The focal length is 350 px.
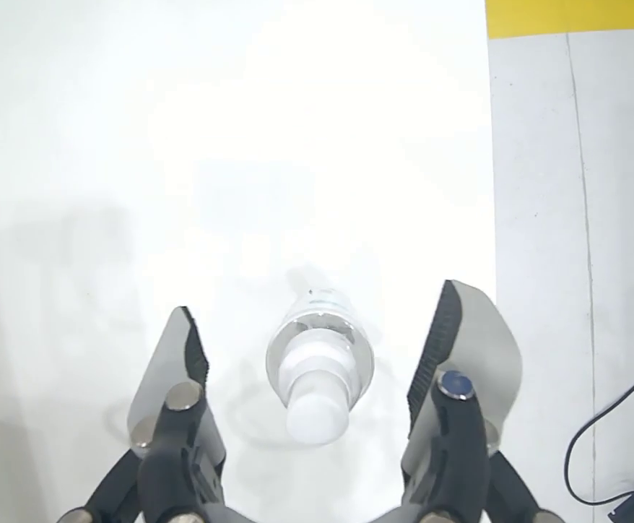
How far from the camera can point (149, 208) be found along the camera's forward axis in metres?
0.22

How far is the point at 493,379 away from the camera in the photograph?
0.08 meters

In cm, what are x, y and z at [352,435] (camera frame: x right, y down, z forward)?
(2.2, 11.6, 22.0)

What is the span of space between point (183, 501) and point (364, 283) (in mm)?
162

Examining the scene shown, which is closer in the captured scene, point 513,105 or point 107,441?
point 107,441

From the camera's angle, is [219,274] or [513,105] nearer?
[219,274]

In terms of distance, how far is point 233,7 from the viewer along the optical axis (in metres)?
0.21

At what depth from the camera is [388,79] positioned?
206mm

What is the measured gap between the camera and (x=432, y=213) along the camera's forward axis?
21.0 centimetres

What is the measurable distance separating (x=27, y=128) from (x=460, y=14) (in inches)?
10.60

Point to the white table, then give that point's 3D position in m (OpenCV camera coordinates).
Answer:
(165, 121), at (-0.091, -0.081, 0.213)

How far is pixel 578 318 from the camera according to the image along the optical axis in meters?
0.75

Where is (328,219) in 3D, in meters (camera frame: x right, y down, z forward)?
(0.006, -0.023, 0.213)

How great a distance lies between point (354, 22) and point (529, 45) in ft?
2.56

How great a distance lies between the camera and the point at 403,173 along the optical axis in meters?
0.21

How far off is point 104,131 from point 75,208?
0.165 ft

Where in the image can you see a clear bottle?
(318, 368)

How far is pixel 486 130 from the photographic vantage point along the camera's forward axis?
0.674 ft
